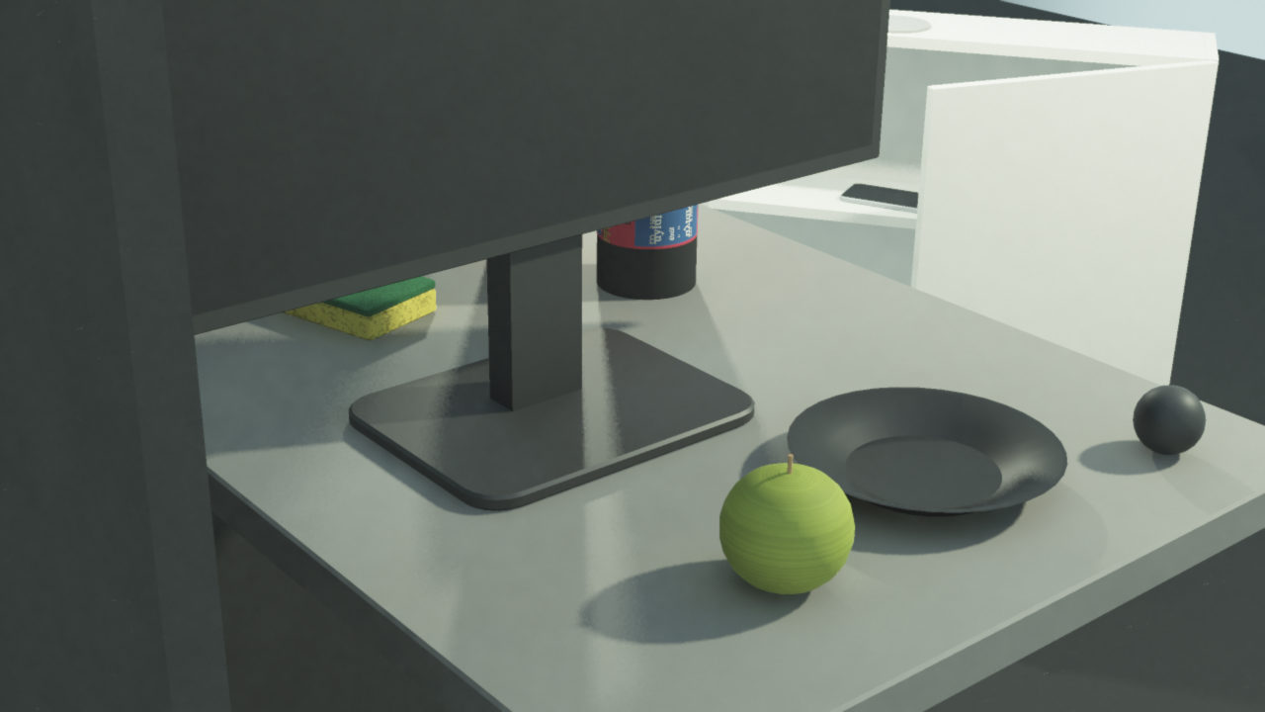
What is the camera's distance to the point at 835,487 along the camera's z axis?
89.4 centimetres

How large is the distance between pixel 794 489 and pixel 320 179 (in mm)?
301

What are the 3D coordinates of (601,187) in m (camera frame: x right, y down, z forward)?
(-0.019, -0.103, 1.054)

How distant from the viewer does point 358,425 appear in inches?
42.09

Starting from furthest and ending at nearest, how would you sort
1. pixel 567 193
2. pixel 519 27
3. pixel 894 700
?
pixel 567 193, pixel 519 27, pixel 894 700

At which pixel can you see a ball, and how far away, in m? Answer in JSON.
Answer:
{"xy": [1169, 419], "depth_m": 1.035}

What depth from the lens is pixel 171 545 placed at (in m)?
0.535

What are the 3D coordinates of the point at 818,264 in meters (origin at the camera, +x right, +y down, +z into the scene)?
(0.146, -0.072, 1.354)

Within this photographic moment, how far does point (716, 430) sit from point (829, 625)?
219 millimetres

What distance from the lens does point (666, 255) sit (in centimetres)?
127.0

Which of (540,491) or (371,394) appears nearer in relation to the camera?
(540,491)

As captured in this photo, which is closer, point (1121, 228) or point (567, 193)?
point (567, 193)

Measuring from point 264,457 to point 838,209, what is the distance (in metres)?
1.654

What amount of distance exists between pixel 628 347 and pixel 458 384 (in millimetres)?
126

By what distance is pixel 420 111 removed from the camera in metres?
0.952

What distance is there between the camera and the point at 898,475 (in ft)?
3.353

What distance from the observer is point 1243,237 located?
413.2 centimetres

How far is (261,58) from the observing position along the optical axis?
2.886ft
